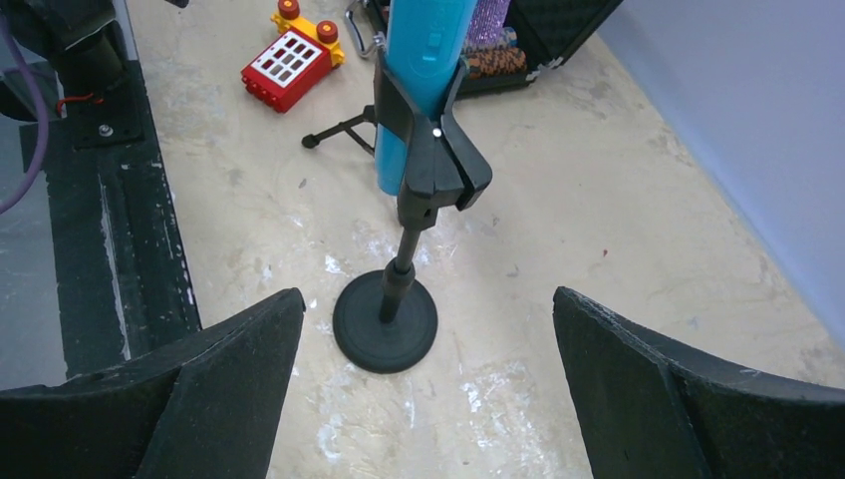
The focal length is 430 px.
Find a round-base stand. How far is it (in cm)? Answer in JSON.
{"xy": [386, 346], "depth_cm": 43.5}
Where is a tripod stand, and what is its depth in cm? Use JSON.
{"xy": [386, 309], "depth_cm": 40.9}
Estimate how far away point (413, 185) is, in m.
0.184
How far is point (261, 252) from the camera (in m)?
0.470
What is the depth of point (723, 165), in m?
0.646
